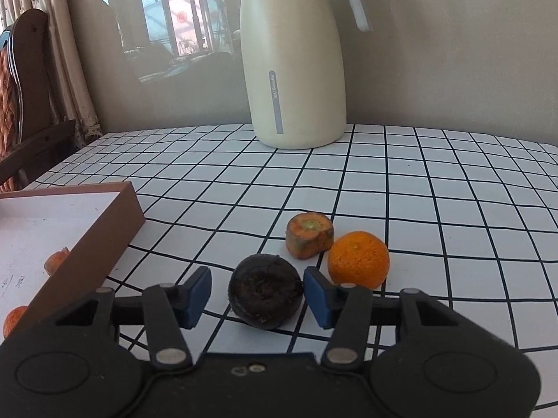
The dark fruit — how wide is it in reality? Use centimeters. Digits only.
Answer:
4.3
